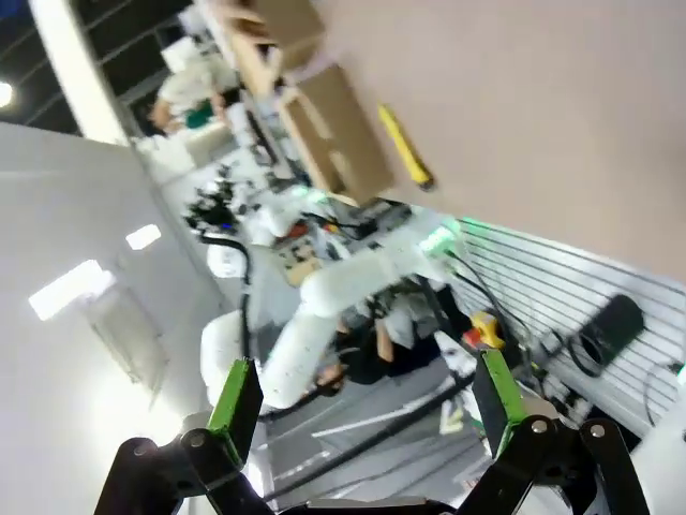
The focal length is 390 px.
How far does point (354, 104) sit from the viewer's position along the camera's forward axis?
62.2 cm

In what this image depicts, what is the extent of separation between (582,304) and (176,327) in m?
3.973

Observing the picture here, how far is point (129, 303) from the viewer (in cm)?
300.9

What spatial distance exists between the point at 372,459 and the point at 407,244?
10.239 feet

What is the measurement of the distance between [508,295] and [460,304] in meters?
0.338

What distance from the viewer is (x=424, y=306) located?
9.361 ft

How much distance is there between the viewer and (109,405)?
2100 millimetres

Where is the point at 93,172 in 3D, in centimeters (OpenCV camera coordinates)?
(-287.4, -107.6, 381.0)

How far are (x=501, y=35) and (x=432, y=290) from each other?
83.79 inches

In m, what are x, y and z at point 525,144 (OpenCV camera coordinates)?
(0.162, -0.107, 0.308)

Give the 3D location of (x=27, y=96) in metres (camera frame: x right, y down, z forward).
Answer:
(-5.460, -2.934, 4.717)

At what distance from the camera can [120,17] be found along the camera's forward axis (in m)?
5.012

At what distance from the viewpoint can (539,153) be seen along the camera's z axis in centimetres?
29.6

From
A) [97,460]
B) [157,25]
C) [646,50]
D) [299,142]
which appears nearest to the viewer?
[646,50]

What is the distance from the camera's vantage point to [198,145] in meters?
5.894

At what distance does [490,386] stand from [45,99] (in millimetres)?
7585

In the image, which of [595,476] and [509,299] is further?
[509,299]

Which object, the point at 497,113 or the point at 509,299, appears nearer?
the point at 497,113

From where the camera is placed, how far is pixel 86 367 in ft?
6.862

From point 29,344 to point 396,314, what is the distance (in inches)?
96.21

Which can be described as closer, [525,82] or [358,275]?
[525,82]

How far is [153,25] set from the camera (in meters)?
5.255

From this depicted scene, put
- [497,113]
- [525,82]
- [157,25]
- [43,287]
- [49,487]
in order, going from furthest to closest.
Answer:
[157,25] > [43,287] > [49,487] > [497,113] > [525,82]
